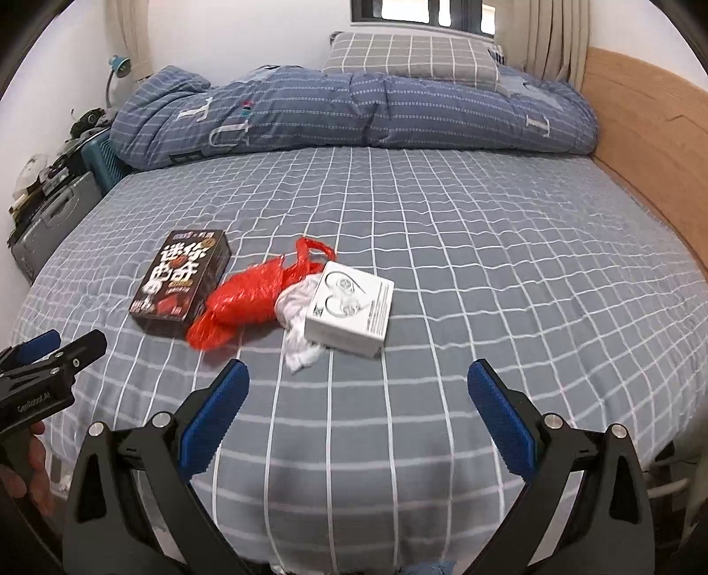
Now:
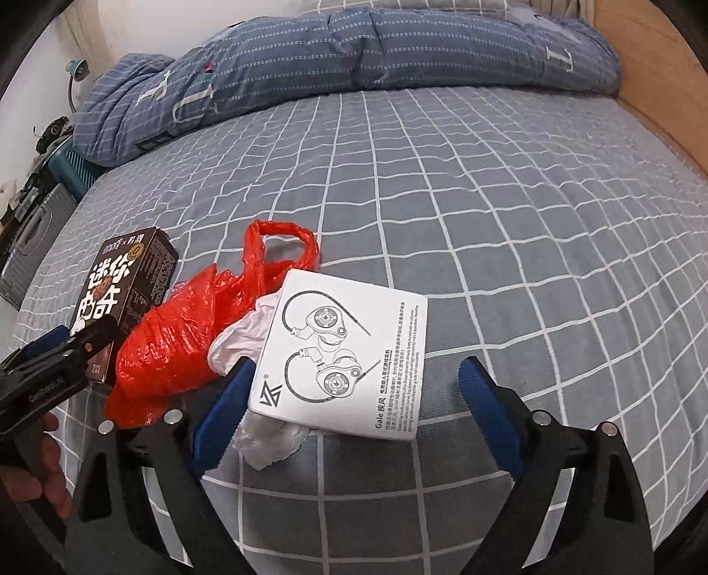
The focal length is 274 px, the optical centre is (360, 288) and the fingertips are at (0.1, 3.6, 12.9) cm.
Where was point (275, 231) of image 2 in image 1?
[311, 246]
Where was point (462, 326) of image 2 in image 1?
[414, 305]
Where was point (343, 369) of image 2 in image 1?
[352, 305]
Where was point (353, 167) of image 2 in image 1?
[358, 212]
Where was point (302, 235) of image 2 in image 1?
[326, 250]
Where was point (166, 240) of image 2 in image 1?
[226, 241]
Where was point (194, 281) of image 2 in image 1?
[269, 263]
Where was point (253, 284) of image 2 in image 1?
[304, 268]
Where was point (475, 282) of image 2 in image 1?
[425, 285]
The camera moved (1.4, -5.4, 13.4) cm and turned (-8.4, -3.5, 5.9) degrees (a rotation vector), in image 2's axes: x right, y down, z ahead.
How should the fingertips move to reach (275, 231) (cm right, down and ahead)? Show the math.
Match in image 1: (311, 246)
Lens distortion: small
Corrected for the turn = (311, 246) rotated by (8.4, 3.5, -5.9) degrees = (321, 209)
Parallax in x = 321 − 275 = 46 px
Pixels from centre = 321 − 360 = -39 px
Depth = (focal length × move right − pixels from centre × move ahead) ÷ parallax = (274 × 1.4 − (-39) × 13.4) ÷ 46 = (383.6 − (-522.6)) ÷ 46 = 906.2 ÷ 46 = 19.7 cm
Right of the camera ≈ -6.5 cm
Down from the camera ≈ -4.3 cm
Offset = (right, down, depth) − fingertips = (-6.5, -4.3, 19.7) − (0.1, 3.6, 12.9) = (-6.6, -7.9, 6.8) cm
Would the fingertips close on that exact spot? no
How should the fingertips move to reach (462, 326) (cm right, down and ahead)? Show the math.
Match in image 1: (414, 305)
Lens distortion: small
Corrected for the turn = (414, 305) rotated by (8.4, 3.5, -5.9) degrees = (431, 258)
Parallax in y = 258 − 326 = -68 px
Pixels from centre = 258 − 288 = -30 px
Depth = (focal length × move down − pixels from centre × move ahead) ÷ parallax = (274 × (-5.4) − (-30) × 13.4) ÷ (-68) = (-1479.6 − (-402)) ÷ (-68) = -1077.6 ÷ (-68) = 15.8 cm
Right of the camera ≈ 6.3 cm
Down from the camera ≈ 2.4 cm
Offset = (right, down, depth) − fingertips = (6.3, 2.4, 15.8) − (0.1, 3.6, 12.9) = (6.2, -1.2, 2.9) cm
Would the fingertips close on that exact spot? no
